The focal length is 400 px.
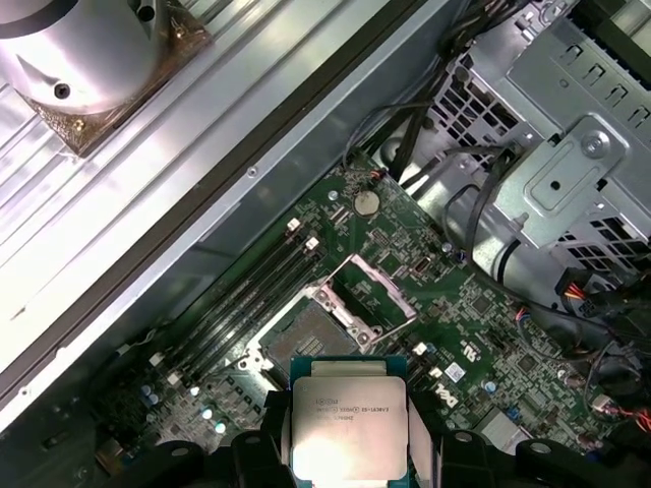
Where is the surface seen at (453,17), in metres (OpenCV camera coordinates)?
(0.081, -0.148, 0.254)

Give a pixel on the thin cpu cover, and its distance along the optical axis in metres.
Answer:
(398,302), 0.322 metres

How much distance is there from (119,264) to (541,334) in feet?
1.007

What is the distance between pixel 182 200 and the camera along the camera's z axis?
177 millimetres

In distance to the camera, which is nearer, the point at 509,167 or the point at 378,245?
the point at 509,167

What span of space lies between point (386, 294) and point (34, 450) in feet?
0.808

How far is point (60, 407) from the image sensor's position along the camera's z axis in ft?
0.830

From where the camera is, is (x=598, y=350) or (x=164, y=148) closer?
(x=598, y=350)

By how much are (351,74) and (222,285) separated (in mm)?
201

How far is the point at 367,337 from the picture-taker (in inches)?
12.25

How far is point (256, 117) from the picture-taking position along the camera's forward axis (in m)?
0.353

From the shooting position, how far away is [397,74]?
10.01 inches

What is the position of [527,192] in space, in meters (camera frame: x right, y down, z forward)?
(0.123, -0.035, 0.244)

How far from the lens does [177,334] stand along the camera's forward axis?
0.320 meters

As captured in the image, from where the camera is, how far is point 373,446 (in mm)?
145

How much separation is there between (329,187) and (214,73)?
14.9cm

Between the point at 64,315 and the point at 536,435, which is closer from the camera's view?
the point at 64,315

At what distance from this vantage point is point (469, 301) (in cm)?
32.2
